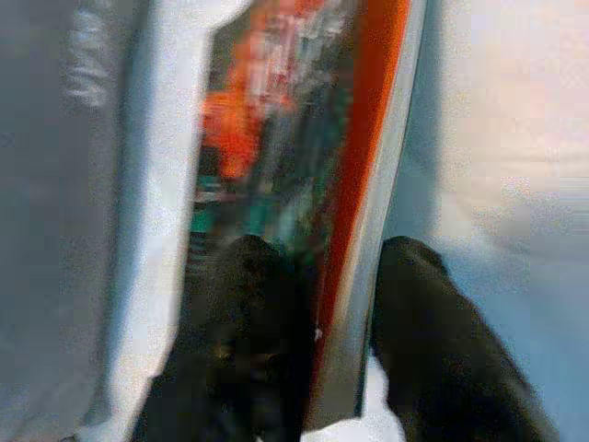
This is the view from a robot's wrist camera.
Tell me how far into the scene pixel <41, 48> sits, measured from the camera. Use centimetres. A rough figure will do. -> 23
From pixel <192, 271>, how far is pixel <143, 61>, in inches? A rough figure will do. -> 8
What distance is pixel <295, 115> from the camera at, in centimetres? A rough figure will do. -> 13
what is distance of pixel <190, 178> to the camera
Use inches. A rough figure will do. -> 10
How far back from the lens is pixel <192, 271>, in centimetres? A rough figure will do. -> 22
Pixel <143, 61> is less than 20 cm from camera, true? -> No
